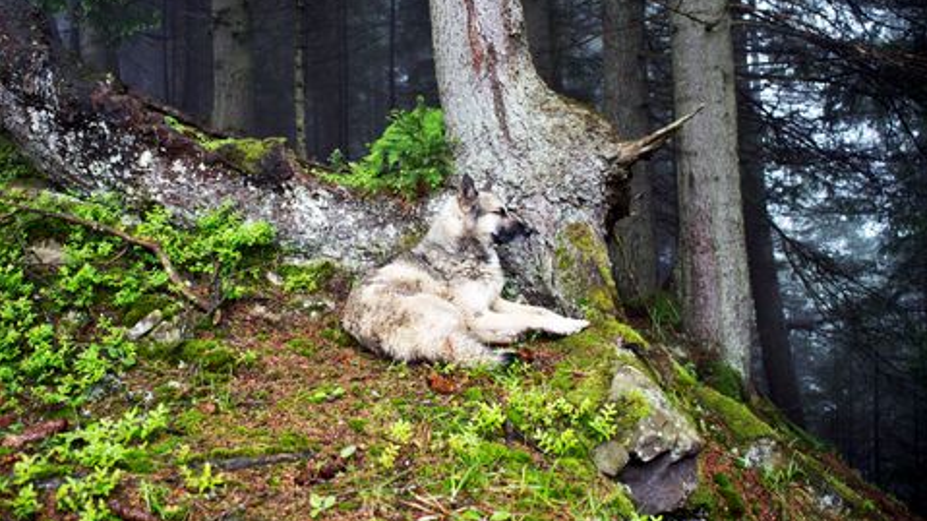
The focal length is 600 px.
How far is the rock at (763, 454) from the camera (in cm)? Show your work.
Edges: (742, 455), (783, 455)
True span ~ 31.4 cm
Span in the image = 783 - 742 = 41 px
Depth = focal length * true span / span in the image = 600 * 31.4 / 41 = 459.5 cm
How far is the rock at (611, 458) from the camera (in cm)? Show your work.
Edges: (592, 458), (630, 458)
True span ~ 20.3 cm
Span in the image = 630 - 592 = 38 px
Depth = focal length * true span / span in the image = 600 * 20.3 / 38 = 320.5 cm
